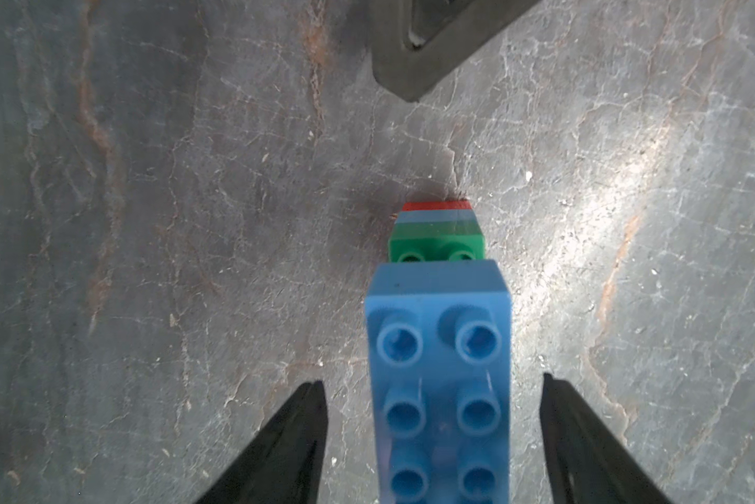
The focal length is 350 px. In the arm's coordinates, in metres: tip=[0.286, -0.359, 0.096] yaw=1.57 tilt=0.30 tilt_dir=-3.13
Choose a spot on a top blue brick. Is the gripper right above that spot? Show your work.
Top blue brick: at (439, 392)
Spot straight below the gripper: (427, 407)
Error right in the image ~ 0.003 m
Error up in the image ~ 0.016 m
Image right, in the arm's axes = (cos(yaw), sin(yaw)) = (cos(1.57), sin(1.57)) = (0.001, 1.000)
Image up, in the arm's axes = (-sin(yaw), cos(yaw)) = (-1.000, 0.001)
Move = error right * image right + error up * image up = 0.003 * (0.001, 1.000) + 0.016 * (-1.000, 0.001) = (-0.016, 0.003) m
Goal = tip + move = (0.286, -0.359) + (-0.016, 0.003) = (0.270, -0.356) m
Length of the move = sqrt((-0.016)**2 + 0.003**2) = 0.016 m
Lined up (within 0.02 m)? 0.016 < 0.02, so yes
